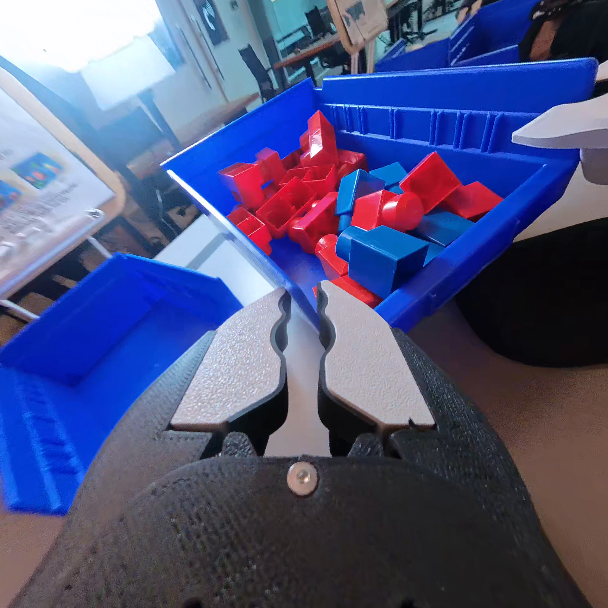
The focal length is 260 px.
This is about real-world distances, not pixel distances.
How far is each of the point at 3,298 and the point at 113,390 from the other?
188 mm

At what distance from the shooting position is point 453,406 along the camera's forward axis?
0.223 ft

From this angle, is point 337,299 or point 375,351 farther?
point 337,299

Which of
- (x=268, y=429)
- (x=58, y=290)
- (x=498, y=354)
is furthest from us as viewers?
(x=58, y=290)

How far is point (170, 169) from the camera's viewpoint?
287mm

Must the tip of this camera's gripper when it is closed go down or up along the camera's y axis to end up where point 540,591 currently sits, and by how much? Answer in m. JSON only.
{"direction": "down", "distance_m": 0.052}

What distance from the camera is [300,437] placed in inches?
9.05

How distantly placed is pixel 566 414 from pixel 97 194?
0.610 metres

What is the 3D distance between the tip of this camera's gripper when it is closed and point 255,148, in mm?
260

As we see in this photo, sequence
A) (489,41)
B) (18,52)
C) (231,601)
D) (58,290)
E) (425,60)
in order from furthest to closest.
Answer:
1. (58,290)
2. (489,41)
3. (425,60)
4. (18,52)
5. (231,601)

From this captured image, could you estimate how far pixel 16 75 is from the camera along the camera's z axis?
0.375 metres

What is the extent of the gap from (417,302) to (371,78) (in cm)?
24.0

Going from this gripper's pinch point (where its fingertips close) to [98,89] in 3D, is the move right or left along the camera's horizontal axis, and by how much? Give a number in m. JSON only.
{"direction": "left", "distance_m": 0.430}

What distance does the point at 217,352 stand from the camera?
84 mm

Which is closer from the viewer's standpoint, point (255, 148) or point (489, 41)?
point (255, 148)

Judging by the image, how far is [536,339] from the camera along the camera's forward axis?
19.7 cm

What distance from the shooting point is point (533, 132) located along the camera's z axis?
0.161 meters

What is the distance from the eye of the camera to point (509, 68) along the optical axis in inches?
6.47

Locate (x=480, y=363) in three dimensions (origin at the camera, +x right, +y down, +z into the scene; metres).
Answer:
(0.148, 0.050, 0.215)

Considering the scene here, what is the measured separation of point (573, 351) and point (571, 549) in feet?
0.401

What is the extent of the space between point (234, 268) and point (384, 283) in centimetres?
34.9

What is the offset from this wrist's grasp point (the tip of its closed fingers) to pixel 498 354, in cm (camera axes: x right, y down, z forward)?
(16.4, 5.1, 6.9)

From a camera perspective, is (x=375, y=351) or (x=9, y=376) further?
(x=9, y=376)

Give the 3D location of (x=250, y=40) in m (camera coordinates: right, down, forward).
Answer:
(-0.982, -4.797, 4.641)

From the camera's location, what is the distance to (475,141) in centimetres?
20.2

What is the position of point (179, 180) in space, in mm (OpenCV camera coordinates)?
(-116, -114, 237)

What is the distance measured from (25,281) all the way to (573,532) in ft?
1.970
